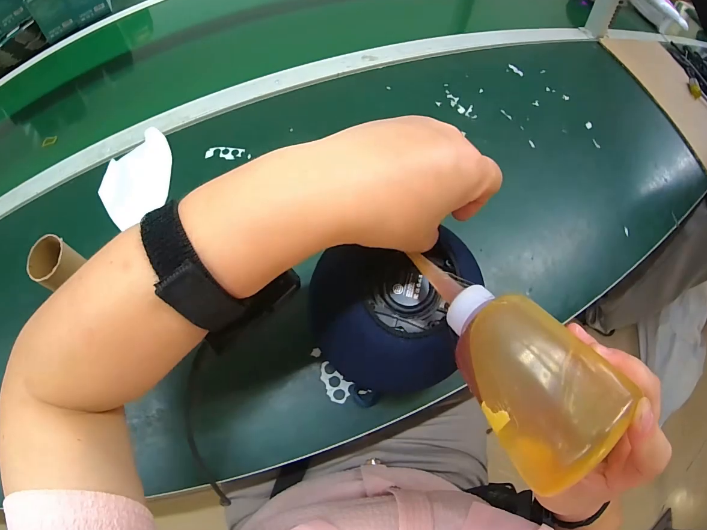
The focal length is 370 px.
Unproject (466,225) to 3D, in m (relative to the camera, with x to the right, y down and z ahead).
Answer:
(0.119, -0.040, 0.373)

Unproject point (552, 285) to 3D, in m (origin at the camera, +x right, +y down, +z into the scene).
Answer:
(0.214, 0.023, 0.352)

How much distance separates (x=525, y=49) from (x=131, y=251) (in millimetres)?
684

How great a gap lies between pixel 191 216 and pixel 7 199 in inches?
18.48

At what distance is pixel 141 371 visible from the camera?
151 mm

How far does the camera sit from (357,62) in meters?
0.46

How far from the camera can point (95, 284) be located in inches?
5.39

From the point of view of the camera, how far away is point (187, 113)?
16.23 inches

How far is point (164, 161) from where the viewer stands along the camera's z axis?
1.227ft

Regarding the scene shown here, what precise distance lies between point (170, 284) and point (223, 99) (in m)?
0.38

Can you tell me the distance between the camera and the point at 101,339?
0.13 m

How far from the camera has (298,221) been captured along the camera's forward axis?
0.490 feet

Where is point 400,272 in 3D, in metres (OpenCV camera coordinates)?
(0.032, 0.005, 0.251)

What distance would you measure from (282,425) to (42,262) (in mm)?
258

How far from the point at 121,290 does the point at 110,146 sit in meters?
0.37

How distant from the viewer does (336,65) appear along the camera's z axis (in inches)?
17.97

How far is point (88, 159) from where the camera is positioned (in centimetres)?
36.9
